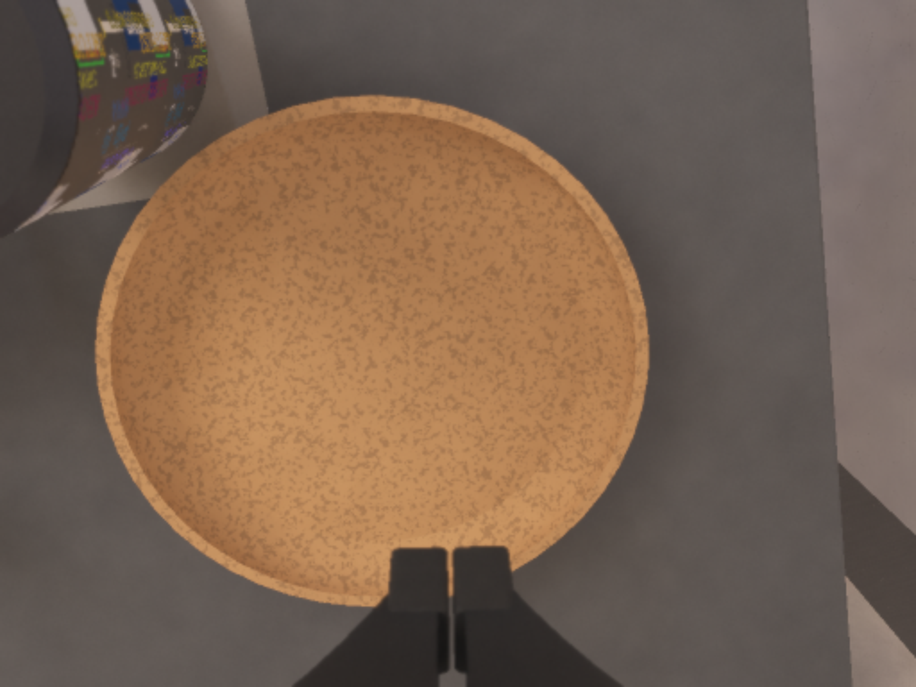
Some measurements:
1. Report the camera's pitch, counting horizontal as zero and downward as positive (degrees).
69
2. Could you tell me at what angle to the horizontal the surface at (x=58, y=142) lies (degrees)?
45
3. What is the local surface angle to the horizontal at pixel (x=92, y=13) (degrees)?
90
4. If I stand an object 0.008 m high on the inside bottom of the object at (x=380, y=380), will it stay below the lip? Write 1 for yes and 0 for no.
1
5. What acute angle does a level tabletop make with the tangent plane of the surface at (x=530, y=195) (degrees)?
29
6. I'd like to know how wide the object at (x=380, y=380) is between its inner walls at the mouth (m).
0.170
